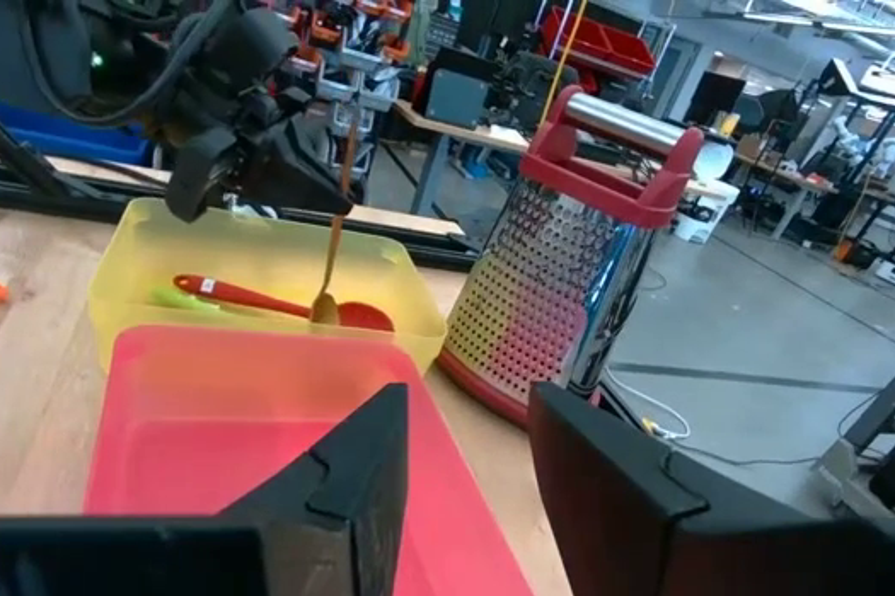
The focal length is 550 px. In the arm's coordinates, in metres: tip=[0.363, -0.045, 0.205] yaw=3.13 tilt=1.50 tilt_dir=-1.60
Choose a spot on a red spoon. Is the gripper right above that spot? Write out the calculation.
Red spoon: pixel (249, 297)
Going straight down, the gripper lands: below the image
Gap right in the image ≈ -0.119 m
Gap up in the image ≈ 0.360 m
Image right, in the arm's axes = (cos(yaw), sin(yaw)) = (cos(3.13), sin(3.13)) = (-1.000, 0.012)
Image up, in the arm's axes = (-sin(yaw), cos(yaw)) = (-0.012, -1.000)
Move = gap right * image right + gap up * image up = -0.119 * (-1.000, 0.012) + 0.360 * (-0.012, -1.000) = (0.115, -0.361) m
Target = tip + move = (0.363, -0.045) + (0.115, -0.361) = (0.478, -0.406) m
Length of the move = sqrt(0.115^2 + (-0.361)^2) = 0.379 m
Lined up (within 0.02 m)? 0.379 >= 0.02, so no
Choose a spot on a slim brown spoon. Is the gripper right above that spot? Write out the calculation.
Slim brown spoon: pixel (334, 239)
Going straight down, the gripper lands: below the image
Gap right in the image ≈ -0.056 m
Gap up in the image ≈ 0.376 m
Image right, in the arm's axes = (cos(yaw), sin(yaw)) = (cos(3.13), sin(3.13)) = (-1.000, 0.012)
Image up, in the arm's axes = (-sin(yaw), cos(yaw)) = (-0.012, -1.000)
Move = gap right * image right + gap up * image up = -0.056 * (-1.000, 0.012) + 0.376 * (-0.012, -1.000) = (0.051, -0.377) m
Target = tip + move = (0.363, -0.045) + (0.051, -0.377) = (0.414, -0.422) m
Length of the move = sqrt(0.051^2 + (-0.377)^2) = 0.380 m
Lined up (within 0.02 m)? 0.380 >= 0.02, so no
